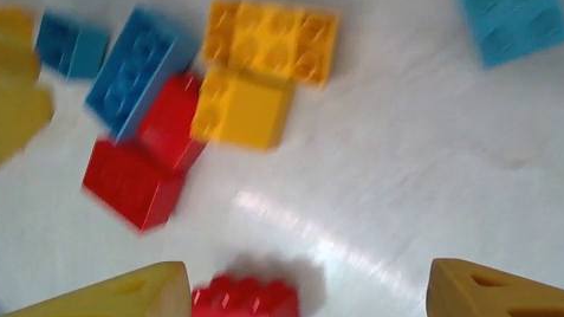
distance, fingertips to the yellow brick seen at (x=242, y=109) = 12 centimetres
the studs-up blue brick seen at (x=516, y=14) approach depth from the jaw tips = 9 centimetres
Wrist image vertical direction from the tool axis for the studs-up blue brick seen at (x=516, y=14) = up
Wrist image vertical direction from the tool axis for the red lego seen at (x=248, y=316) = down
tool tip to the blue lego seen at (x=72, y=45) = 23 centimetres
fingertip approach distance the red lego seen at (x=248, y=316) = 7 centimetres
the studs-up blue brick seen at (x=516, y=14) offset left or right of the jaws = right: 7 centimetres
